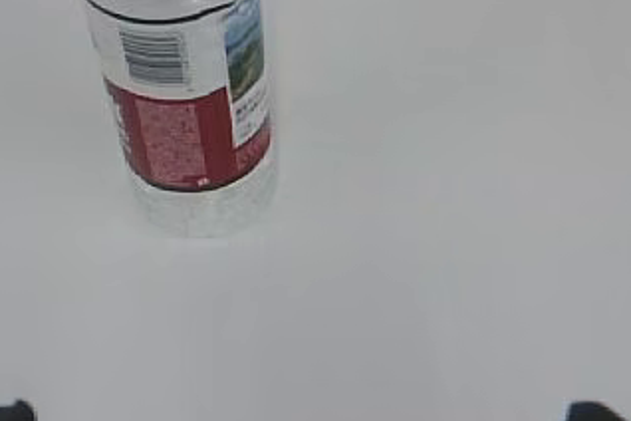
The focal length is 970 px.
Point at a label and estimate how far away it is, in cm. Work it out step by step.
Location: (187, 86)
Edges: (111, 103), (264, 75)
Size in the image = sqrt((264 - 111)^2 + (103 - 75)^2) = 156 px
Physical size: about 5.8 cm
Distance from the camera = focal length * physical size / size in the image = 970 * 5.8 / 156 = 36.1 cm
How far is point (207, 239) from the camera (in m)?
0.42
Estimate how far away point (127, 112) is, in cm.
36.5
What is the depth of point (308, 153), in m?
0.45
